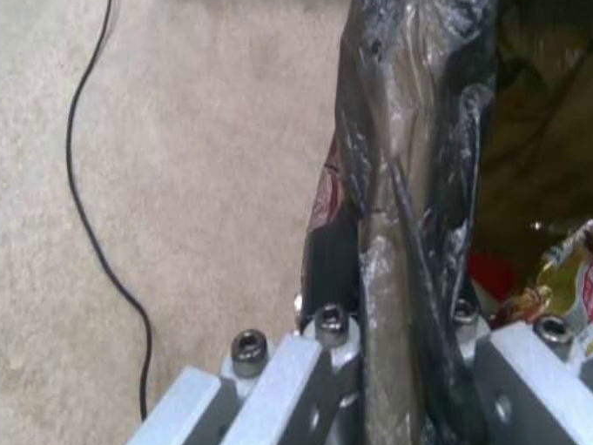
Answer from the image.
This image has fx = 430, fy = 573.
Give me the difference in range between the spot at pixel (121, 50) and the spot at pixel (122, 246), the first being farther.
A: 254 millimeters B: 431 millimeters C: 150 millimeters D: 88 millimeters
Answer: C
Of the spot at pixel (196, 43) and the spot at pixel (266, 173), which lies nearer to the camera?
A: the spot at pixel (266, 173) B: the spot at pixel (196, 43)
Answer: A
Let me know the depth of the spot at pixel (262, 314).
A: 346 millimeters B: 232 millimeters C: 156 millimeters D: 515 millimeters
Answer: D
Give me the depth of the spot at pixel (164, 57).
A: 1229 millimeters B: 413 millimeters C: 712 millimeters D: 240 millimeters
Answer: C
What's the camera depth reading for the spot at pixel (232, 97)?
A: 1131 millimeters B: 654 millimeters
Answer: B
I'm wondering how far the spot at pixel (262, 314) is from the spot at pixel (164, 57).
A: 182 millimeters B: 392 millimeters
Answer: B
how far between the spot at pixel (196, 43) and the spot at pixel (232, 97)
A: 123 millimeters B: 248 millimeters
Answer: A
